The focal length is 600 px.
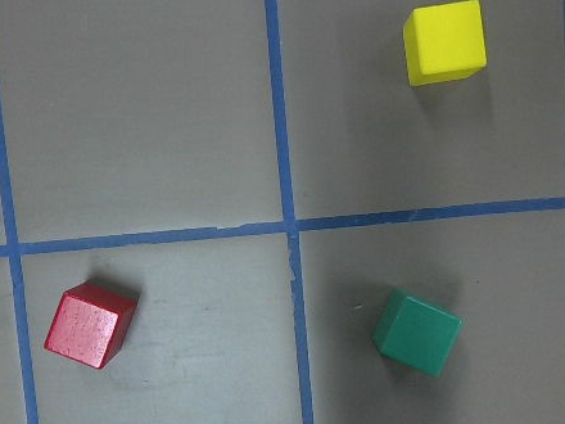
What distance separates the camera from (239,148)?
50.6 cm

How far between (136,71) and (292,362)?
28.1 cm

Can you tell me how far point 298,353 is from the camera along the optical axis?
1.676 ft

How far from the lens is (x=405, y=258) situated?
0.507 m

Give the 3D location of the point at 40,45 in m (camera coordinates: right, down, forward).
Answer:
(-0.204, -0.140, 0.506)

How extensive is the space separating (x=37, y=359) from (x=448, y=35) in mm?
432

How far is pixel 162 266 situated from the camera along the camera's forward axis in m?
0.511

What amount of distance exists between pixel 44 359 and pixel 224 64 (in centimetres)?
29.8

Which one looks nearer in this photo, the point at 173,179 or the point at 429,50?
the point at 429,50

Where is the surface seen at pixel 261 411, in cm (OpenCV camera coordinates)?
(-1.8, 17.4, 51.3)

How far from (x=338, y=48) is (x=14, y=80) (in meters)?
0.274

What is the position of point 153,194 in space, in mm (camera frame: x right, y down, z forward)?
(-110, -15, 509)

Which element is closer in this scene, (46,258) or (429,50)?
(429,50)

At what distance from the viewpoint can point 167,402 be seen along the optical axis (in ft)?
1.689

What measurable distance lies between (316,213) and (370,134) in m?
0.081

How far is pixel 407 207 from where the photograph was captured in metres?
0.506

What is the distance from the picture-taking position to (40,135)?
508 millimetres

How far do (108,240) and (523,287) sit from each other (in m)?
0.357

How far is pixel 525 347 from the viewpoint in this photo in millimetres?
508

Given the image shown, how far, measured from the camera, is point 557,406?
509 mm
